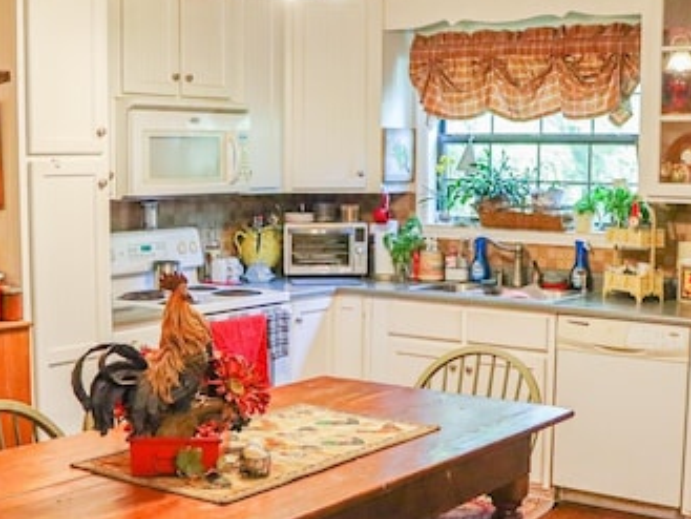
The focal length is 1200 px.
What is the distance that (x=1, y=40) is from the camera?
440 centimetres

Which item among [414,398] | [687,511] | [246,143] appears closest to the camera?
[414,398]

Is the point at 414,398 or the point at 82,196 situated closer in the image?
the point at 414,398

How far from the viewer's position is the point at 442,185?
597cm

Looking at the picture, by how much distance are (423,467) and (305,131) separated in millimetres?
3275

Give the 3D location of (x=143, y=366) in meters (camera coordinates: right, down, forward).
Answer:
(-0.43, 0.23, 2.54)

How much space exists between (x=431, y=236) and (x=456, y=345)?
0.85 metres

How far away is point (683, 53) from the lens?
4862mm

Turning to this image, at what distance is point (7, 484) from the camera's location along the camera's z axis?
8.29 ft

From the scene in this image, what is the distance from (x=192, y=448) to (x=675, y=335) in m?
2.59

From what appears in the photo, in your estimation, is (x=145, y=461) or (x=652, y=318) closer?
(x=145, y=461)

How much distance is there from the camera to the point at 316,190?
229 inches

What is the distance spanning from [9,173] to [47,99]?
306 mm

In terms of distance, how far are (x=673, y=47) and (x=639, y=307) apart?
106 centimetres

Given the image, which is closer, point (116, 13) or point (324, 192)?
point (116, 13)

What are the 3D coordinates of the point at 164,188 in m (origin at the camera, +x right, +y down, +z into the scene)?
(-0.76, -0.30, 5.09)

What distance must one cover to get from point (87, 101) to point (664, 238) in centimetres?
246

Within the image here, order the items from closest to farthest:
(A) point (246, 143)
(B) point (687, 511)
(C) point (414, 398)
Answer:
(C) point (414, 398) < (B) point (687, 511) < (A) point (246, 143)

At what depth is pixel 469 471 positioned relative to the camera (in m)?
2.93

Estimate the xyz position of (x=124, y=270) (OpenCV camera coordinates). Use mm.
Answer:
(-964, 46, 5248)

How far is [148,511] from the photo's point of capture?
7.69 ft

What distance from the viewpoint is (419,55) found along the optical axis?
19.0 ft

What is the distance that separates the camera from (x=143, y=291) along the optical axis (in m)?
5.39
